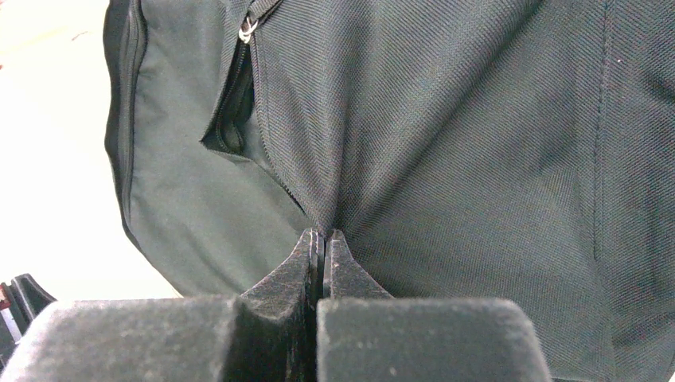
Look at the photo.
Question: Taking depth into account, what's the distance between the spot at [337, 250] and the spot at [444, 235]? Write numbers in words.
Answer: eight centimetres

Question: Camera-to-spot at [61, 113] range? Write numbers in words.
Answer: forty-eight centimetres

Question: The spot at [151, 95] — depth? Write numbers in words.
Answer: thirty centimetres

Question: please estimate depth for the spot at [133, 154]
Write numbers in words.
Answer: thirty-one centimetres

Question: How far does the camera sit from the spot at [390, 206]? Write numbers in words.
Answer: seventeen centimetres

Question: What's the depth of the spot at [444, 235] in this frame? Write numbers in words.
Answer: seventeen centimetres

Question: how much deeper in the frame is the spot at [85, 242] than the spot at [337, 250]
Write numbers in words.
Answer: thirty-three centimetres

